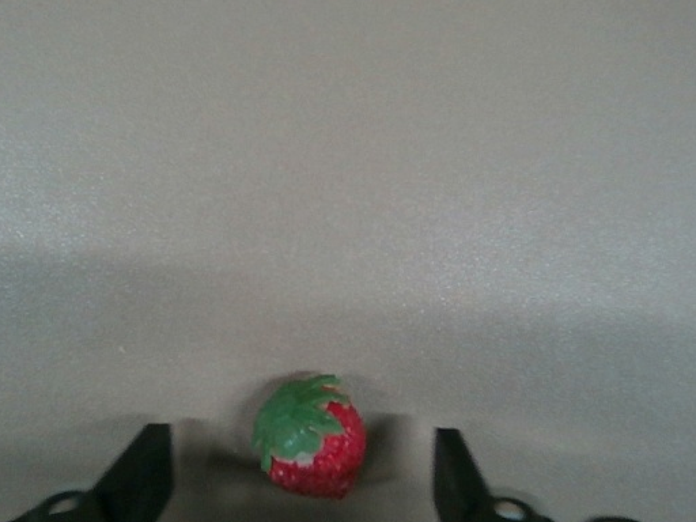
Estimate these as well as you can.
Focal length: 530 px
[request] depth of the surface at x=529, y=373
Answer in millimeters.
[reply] approx. 167 mm
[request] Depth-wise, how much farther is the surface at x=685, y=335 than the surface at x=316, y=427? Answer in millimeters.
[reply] approx. 36 mm
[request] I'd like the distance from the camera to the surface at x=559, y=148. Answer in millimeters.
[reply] approx. 171 mm
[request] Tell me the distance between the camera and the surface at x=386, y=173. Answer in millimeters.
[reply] approx. 164 mm
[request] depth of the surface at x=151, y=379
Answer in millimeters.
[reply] approx. 154 mm
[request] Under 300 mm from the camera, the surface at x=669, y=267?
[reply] yes
